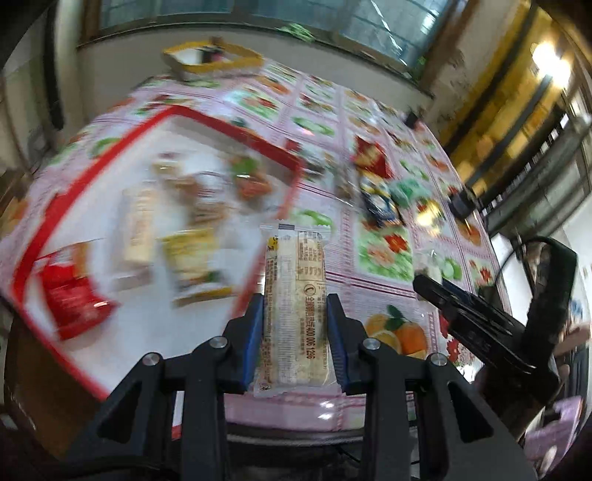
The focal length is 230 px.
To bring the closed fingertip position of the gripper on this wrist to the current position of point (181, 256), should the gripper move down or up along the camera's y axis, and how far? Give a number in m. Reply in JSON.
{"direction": "up", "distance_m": 0.025}

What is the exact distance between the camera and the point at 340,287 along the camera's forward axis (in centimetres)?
22.2

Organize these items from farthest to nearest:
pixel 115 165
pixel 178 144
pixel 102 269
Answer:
pixel 178 144 → pixel 115 165 → pixel 102 269

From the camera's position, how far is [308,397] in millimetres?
152

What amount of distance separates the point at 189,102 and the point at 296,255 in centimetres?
31.9

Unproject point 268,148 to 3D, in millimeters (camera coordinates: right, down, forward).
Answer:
(-30, -114, 254)

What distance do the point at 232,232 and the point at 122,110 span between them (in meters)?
0.285

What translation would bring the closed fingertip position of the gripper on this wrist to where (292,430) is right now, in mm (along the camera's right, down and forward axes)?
(-1, 113, 5)

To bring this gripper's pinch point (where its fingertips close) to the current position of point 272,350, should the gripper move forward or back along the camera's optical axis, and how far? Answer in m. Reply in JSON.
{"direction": "back", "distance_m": 0.027}

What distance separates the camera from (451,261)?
0.305 metres

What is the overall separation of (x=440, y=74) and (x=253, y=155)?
1.562 metres

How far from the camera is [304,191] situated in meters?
0.286

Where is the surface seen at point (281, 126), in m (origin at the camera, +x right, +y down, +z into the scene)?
(-0.021, -0.205, 0.359)

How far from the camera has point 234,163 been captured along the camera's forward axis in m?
0.231

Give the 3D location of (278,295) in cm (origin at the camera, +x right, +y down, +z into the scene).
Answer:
(-0.8, 2.7, 11.7)

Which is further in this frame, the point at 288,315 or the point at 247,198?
the point at 247,198

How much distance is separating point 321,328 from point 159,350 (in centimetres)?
12.2

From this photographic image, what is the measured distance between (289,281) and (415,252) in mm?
242

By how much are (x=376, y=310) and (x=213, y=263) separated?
0.542 feet

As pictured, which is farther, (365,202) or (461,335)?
(365,202)

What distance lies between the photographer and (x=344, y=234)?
26.6 cm

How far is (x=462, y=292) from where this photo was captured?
0.182 metres

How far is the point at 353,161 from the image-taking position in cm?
33.1

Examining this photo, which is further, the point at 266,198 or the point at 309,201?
the point at 309,201

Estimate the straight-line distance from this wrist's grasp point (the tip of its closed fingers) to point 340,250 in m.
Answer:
0.135

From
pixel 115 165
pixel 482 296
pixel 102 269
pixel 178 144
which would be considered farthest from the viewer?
pixel 482 296

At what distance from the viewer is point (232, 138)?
25.3 cm
